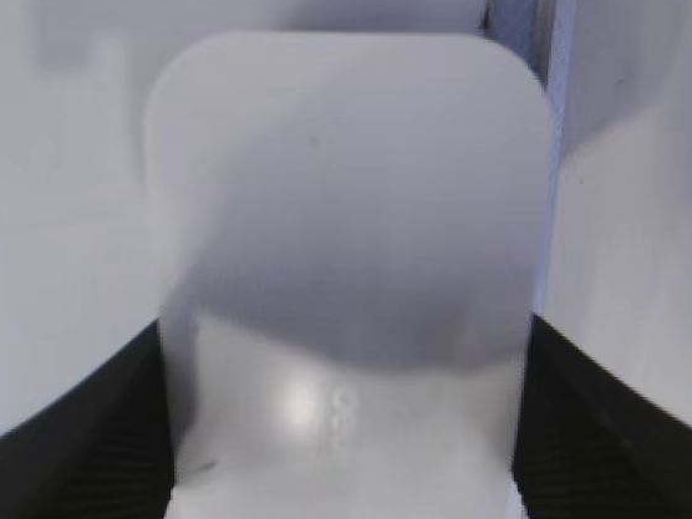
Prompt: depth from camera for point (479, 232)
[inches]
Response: 3.8 inches

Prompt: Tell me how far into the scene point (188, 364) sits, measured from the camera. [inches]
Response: 4.1 inches

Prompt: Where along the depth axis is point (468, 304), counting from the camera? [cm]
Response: 9.9 centimetres

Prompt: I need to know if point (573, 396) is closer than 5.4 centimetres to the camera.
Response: Nope

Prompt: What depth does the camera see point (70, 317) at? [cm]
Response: 15.3 centimetres

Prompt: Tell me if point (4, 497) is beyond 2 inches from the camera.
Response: Yep

